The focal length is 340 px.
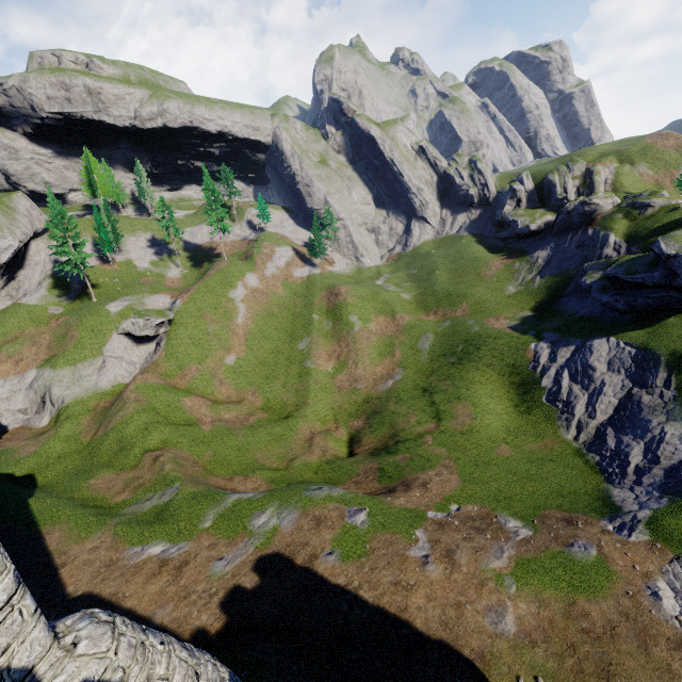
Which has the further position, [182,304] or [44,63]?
[44,63]

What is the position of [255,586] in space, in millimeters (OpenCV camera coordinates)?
(-4976, 14249, 19781)

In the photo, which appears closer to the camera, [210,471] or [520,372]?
[210,471]

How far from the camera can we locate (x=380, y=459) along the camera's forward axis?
114 ft

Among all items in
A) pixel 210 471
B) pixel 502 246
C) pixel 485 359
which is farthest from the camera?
pixel 502 246

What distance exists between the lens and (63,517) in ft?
86.1

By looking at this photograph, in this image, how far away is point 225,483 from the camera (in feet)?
105

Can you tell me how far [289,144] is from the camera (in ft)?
256

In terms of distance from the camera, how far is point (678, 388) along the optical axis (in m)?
29.0

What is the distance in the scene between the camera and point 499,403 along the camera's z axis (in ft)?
126

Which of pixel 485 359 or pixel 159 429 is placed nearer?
pixel 159 429

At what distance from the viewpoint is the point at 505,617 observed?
16.8 m

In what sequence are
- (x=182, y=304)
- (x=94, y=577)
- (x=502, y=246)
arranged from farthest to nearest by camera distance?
(x=502, y=246) → (x=182, y=304) → (x=94, y=577)

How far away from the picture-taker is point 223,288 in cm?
5975

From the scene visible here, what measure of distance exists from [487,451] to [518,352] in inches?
597

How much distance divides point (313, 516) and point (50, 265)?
64.6 meters

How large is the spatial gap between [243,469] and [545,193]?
71738mm

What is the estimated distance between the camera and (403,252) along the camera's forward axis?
76625 millimetres

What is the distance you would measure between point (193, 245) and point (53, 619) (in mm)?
66421

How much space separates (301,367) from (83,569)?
3278 centimetres

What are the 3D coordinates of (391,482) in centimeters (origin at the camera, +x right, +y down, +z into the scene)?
(458, 1277, 3084)

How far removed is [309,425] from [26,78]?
265ft

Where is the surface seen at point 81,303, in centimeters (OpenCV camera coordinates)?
(-4195, -612, 5512)
